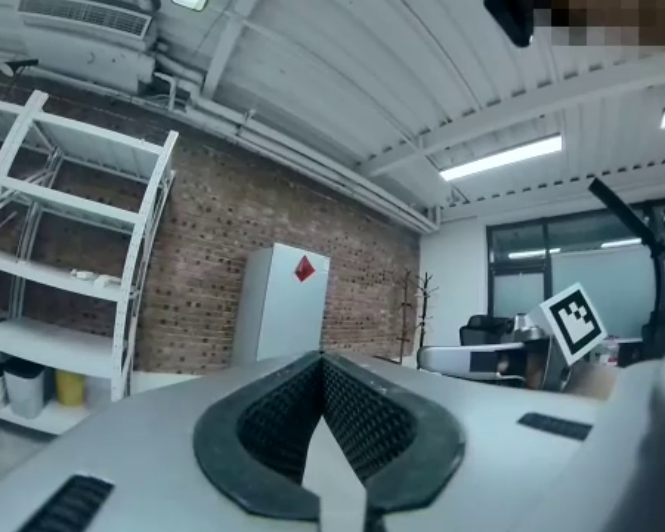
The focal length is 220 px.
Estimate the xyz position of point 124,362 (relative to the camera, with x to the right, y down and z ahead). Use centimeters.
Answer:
(-136.6, 69.1, 109.5)

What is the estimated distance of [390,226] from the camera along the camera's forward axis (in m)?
3.460

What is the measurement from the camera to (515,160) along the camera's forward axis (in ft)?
5.553

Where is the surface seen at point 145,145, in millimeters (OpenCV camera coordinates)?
(-1069, -675, 917)

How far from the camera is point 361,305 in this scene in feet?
9.678

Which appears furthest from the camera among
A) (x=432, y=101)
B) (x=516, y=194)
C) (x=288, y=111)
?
(x=516, y=194)

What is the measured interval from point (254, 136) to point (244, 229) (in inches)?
34.82

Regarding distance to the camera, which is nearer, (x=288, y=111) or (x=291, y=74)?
(x=291, y=74)

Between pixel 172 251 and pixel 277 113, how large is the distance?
1679 mm

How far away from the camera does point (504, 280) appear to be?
314.1cm

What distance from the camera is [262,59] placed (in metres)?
1.307

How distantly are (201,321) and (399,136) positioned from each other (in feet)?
8.749

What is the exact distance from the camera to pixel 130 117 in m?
1.250

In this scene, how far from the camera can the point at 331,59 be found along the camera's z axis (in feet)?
4.296

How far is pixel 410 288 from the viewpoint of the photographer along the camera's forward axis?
11.726 ft

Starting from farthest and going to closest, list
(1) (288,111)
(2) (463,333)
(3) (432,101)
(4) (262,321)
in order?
(2) (463,333) → (1) (288,111) → (3) (432,101) → (4) (262,321)

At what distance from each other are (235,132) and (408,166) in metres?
2.110

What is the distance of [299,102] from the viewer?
1.776 meters

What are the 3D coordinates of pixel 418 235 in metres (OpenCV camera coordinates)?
(1.628, -0.551, 4.046)

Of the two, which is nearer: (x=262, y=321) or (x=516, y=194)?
(x=262, y=321)

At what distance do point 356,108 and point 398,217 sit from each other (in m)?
1.941

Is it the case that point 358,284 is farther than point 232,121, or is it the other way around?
point 358,284

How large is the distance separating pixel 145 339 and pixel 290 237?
5.392 feet
